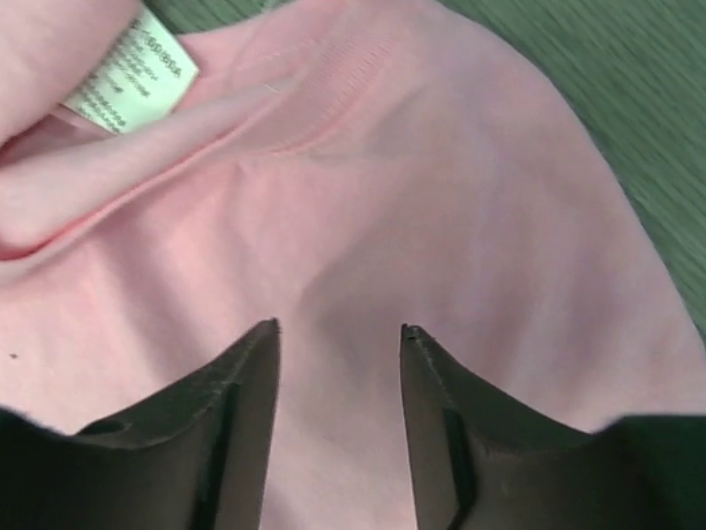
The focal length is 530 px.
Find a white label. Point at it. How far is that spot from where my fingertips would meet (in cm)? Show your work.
Where the fingertips would meet: pixel (337, 334), depth ≈ 14.9 cm
White label: pixel (146, 74), depth ≈ 16.6 cm
Ahead = object depth - fingertip depth = 16.6 - 14.9 = 1.7 cm
Right of the fingertips ≈ -6.1 cm
Down from the fingertips ≈ -8.0 cm
Total distance = sqrt(ahead^2 + right^2 + down^2) = sqrt(1.7^2 + (-6.1)^2 + (-8.0)^2) = 10.2 cm
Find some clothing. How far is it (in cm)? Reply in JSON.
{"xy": [386, 170], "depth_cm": 15.6}
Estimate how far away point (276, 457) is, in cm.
18.0
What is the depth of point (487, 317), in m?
0.160
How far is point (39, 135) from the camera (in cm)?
17.3
